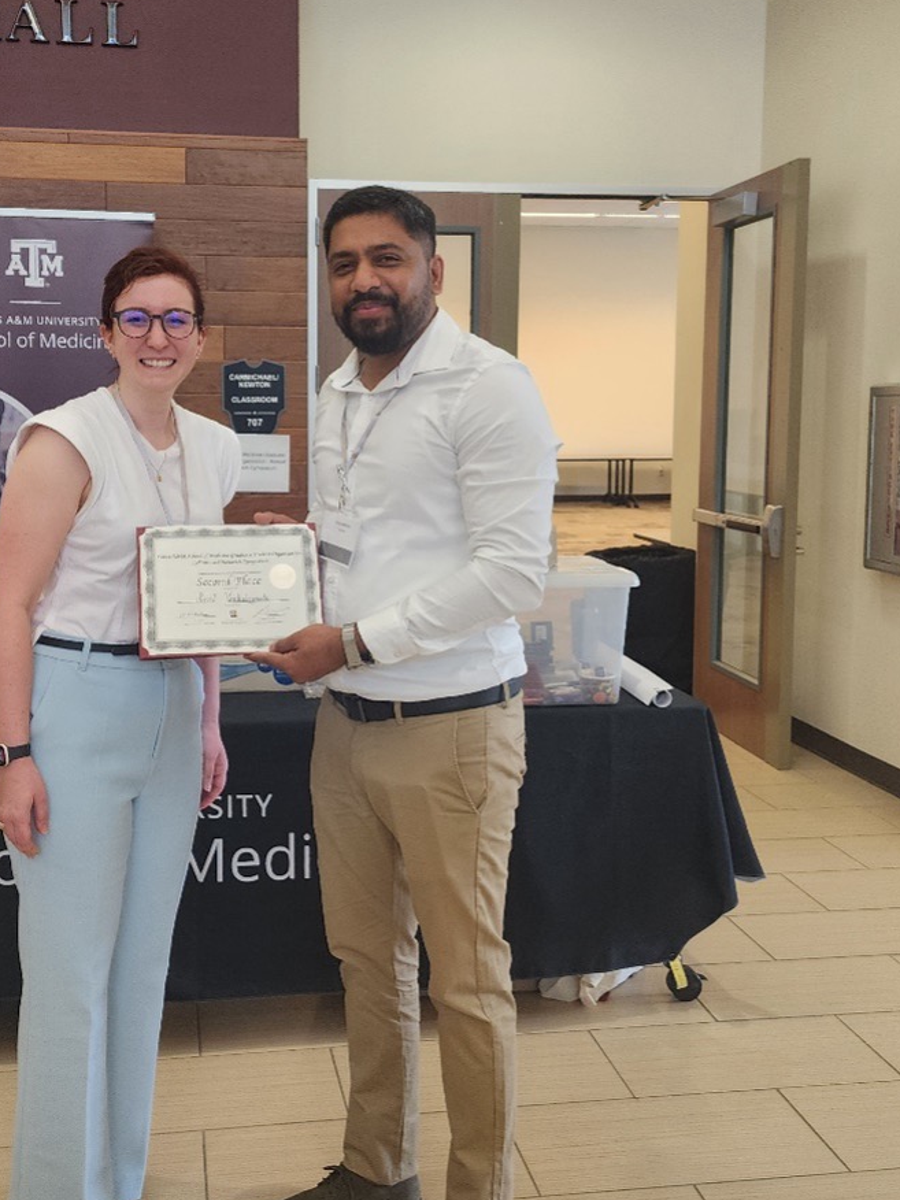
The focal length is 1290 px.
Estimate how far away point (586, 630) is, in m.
3.154
